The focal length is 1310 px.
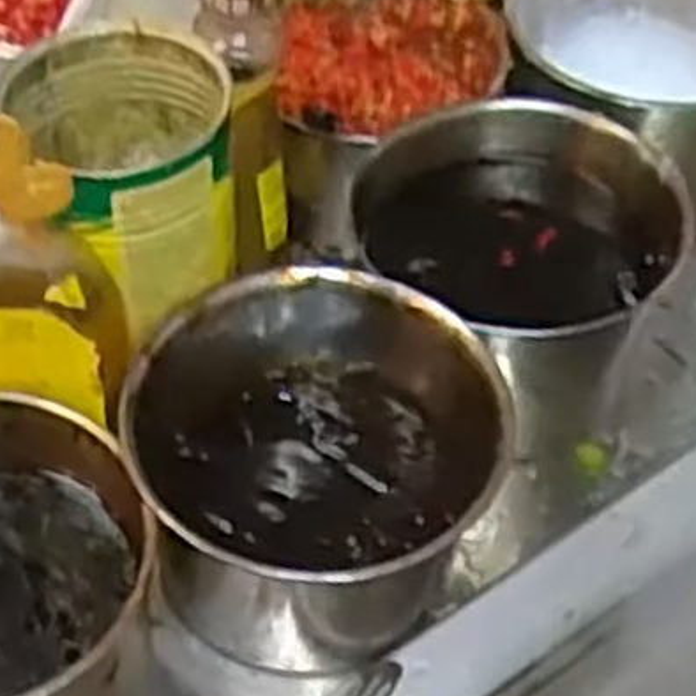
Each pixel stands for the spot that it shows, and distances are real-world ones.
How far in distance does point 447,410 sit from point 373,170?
0.125 m

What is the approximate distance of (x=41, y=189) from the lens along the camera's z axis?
471 millimetres

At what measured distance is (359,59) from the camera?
0.760 metres

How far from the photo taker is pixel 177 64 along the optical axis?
0.579 m

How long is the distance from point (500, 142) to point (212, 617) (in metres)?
0.263

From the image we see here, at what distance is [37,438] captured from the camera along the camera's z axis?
557mm

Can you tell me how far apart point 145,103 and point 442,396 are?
188 millimetres

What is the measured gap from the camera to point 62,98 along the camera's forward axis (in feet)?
1.922

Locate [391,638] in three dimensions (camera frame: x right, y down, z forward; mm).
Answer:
(20, 129, 579)

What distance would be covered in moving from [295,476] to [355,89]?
20.6 centimetres

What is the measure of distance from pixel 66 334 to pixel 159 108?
137mm

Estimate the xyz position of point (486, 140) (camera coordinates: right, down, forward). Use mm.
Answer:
(63, -96, 654)

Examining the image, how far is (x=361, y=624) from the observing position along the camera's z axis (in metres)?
0.562

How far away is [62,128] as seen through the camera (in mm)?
601

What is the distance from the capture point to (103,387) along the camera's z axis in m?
0.548

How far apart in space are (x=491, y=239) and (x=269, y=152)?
118 millimetres

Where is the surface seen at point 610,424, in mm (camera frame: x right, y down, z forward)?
(130, 40, 683)

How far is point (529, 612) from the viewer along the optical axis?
1.980ft
